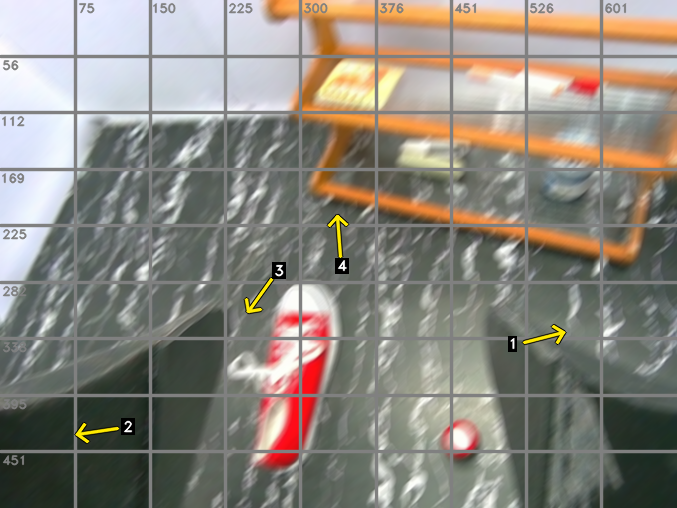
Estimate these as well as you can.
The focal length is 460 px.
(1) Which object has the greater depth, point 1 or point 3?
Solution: point 3
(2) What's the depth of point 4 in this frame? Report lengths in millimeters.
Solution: 762
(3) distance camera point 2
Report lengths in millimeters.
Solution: 76
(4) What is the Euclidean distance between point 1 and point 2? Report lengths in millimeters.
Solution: 604
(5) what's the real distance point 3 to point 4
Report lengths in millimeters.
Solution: 209
